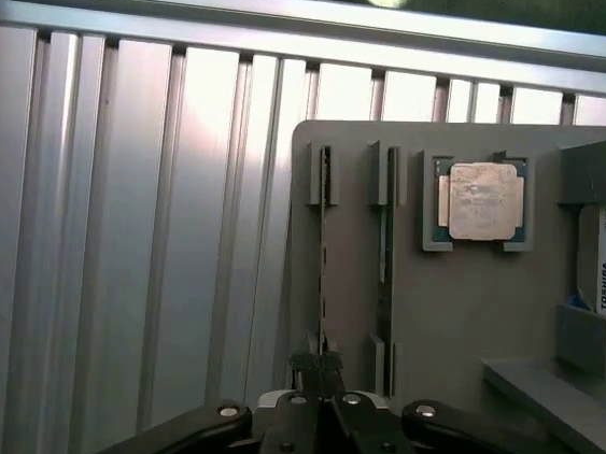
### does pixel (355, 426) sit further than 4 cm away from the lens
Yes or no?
yes

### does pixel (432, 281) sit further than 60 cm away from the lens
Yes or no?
no

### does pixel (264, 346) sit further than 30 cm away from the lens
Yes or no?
no

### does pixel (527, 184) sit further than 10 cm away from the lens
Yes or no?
yes

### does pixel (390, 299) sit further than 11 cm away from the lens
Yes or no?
yes

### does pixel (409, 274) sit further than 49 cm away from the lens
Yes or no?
no

